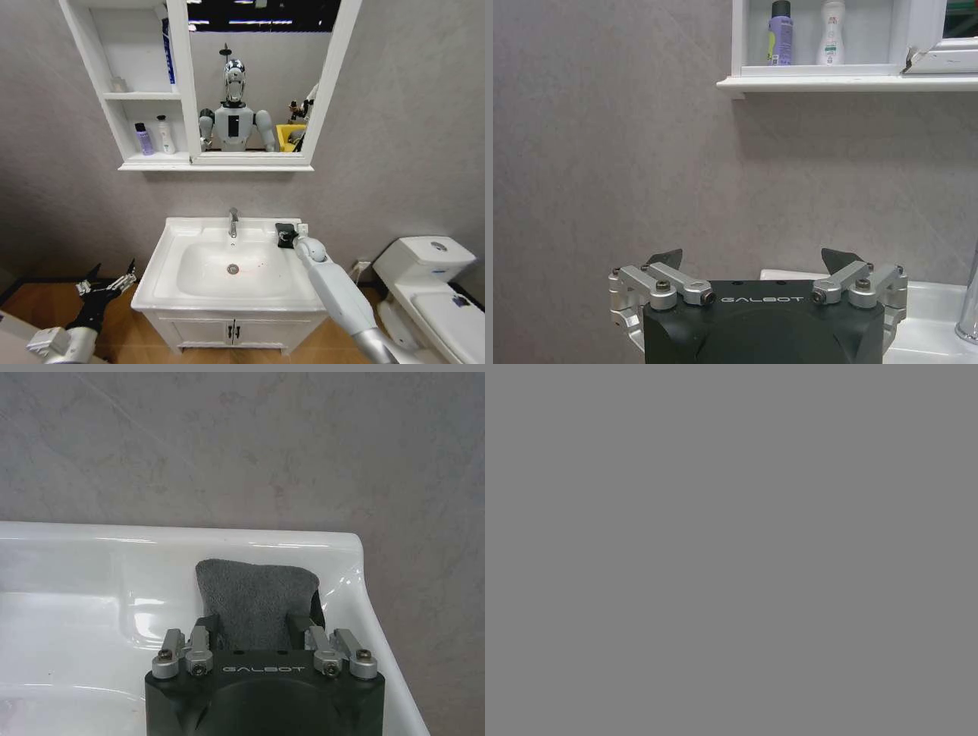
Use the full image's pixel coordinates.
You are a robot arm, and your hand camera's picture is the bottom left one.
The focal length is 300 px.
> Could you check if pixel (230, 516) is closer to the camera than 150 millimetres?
No
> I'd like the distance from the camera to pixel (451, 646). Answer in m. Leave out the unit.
0.417
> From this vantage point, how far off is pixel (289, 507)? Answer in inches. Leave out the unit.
10.8
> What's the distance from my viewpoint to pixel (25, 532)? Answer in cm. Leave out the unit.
26.6
